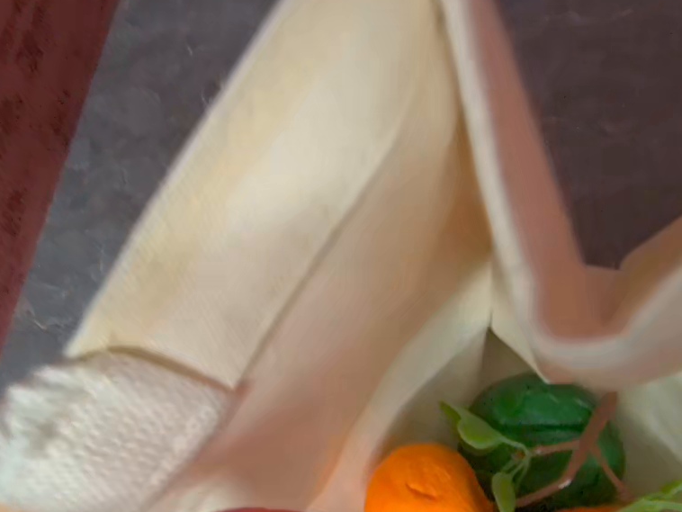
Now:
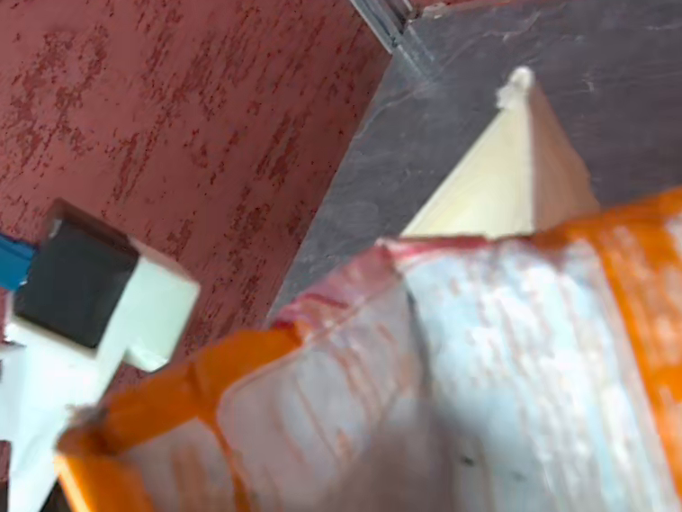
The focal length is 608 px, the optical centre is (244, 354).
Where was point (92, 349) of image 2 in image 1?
out of view
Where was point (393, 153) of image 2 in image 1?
[169, 25]
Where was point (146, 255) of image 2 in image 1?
moved
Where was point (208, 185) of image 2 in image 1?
out of view
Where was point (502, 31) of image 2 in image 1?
out of view
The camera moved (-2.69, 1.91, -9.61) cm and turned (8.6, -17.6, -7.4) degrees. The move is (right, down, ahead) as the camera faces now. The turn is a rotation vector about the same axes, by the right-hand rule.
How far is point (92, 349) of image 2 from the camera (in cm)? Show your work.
Match in image 1: out of view, so can't triangulate
Depth by eye ≈ 17.3 cm
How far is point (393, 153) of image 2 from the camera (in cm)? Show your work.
Match in image 1: (169, 25)
Lens distortion: small, but non-square pixels can throw off triangulation
Depth by eye ≈ 62.3 cm
